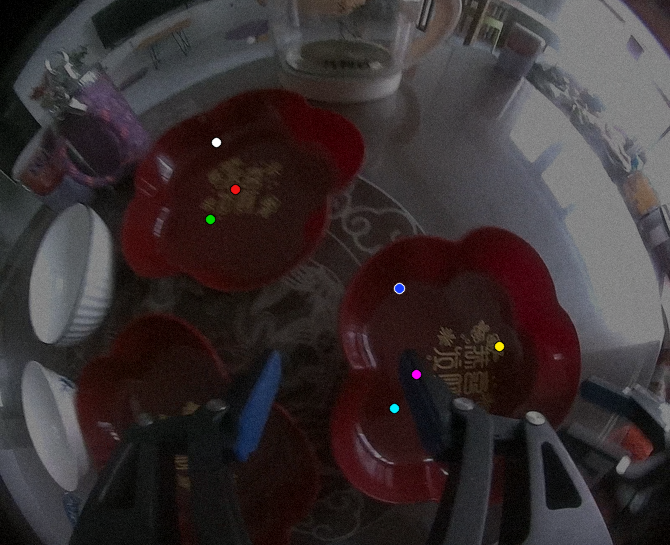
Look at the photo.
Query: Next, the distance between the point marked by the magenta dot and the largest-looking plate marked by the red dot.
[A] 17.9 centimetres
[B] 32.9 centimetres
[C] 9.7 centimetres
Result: [A] 17.9 centimetres
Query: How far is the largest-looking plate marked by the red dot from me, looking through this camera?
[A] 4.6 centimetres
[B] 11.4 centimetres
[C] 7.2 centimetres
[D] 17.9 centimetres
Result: [D] 17.9 centimetres
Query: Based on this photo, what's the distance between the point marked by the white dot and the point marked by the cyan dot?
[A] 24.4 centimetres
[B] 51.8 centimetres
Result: [A] 24.4 centimetres
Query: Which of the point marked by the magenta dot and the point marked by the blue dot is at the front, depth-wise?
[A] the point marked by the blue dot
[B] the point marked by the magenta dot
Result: [B] the point marked by the magenta dot
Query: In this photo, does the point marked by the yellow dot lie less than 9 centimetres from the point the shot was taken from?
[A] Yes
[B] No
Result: [B] No
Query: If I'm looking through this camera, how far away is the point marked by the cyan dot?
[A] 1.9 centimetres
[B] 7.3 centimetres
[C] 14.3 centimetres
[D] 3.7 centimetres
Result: [C] 14.3 centimetres
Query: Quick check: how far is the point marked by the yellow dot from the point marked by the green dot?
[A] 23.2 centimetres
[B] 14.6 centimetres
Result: [A] 23.2 centimetres
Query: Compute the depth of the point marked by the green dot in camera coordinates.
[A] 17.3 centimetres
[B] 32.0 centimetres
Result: [A] 17.3 centimetres
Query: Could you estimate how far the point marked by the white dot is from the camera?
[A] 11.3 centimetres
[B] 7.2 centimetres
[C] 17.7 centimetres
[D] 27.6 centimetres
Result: [C] 17.7 centimetres
